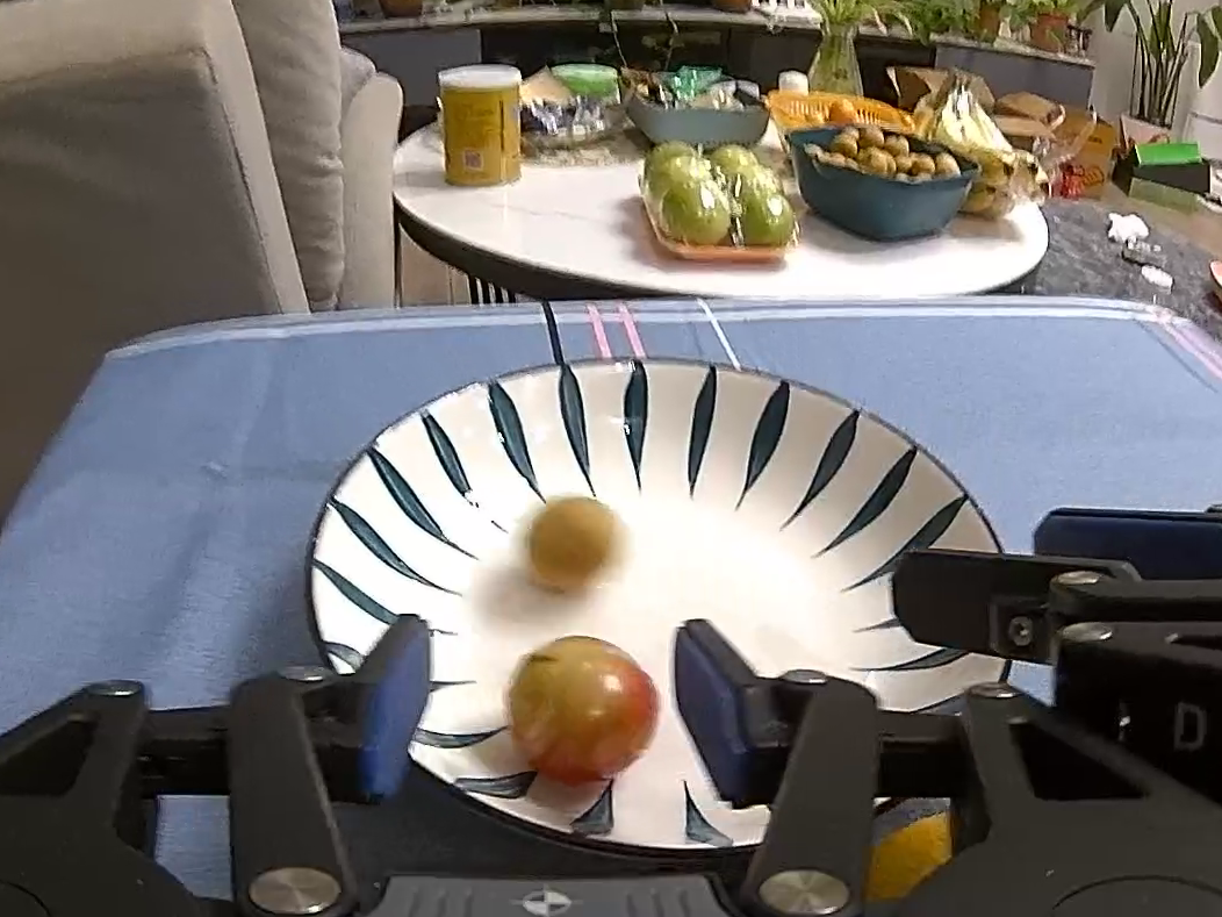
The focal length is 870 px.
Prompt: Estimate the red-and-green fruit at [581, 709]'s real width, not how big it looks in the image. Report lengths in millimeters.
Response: 33 millimeters

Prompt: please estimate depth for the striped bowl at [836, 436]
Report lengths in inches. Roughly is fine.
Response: 11 inches

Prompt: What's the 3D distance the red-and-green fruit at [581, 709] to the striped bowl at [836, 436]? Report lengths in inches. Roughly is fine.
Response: 5 inches

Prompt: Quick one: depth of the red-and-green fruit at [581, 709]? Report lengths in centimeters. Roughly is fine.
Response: 18 centimeters

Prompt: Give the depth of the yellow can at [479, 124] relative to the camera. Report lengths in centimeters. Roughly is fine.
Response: 87 centimeters

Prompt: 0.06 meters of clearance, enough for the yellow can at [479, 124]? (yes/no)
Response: No

